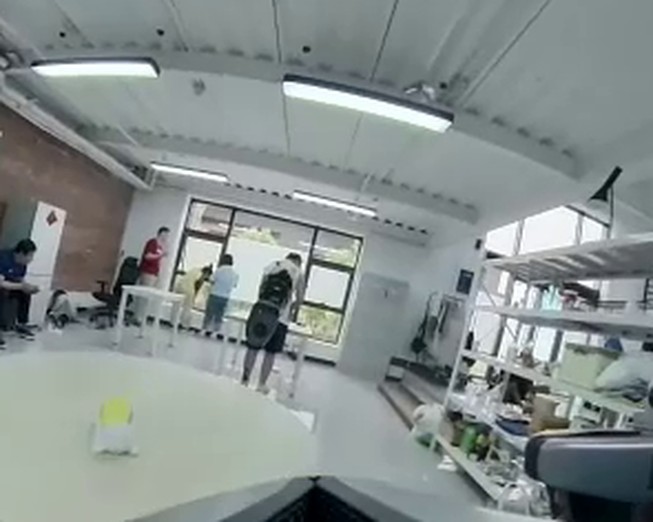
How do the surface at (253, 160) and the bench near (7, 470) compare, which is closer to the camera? bench near (7, 470)
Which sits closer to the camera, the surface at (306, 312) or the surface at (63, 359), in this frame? surface at (63, 359)
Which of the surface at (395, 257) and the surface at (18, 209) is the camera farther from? surface at (395, 257)
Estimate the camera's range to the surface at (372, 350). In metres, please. 5.42
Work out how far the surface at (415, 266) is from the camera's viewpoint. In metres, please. 5.67
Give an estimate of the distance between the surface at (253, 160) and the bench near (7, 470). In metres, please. 4.54
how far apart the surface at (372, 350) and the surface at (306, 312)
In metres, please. 1.30
